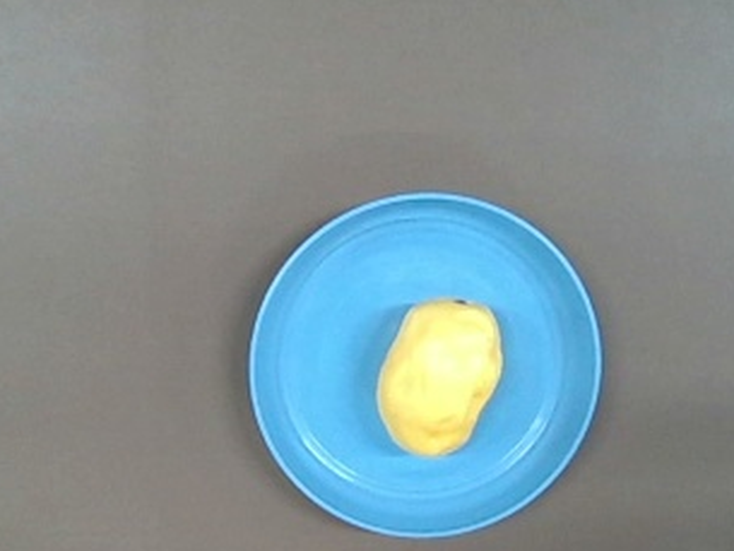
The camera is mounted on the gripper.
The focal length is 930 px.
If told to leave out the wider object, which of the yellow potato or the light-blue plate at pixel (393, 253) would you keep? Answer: the yellow potato
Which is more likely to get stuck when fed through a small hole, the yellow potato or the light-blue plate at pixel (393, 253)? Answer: the light-blue plate
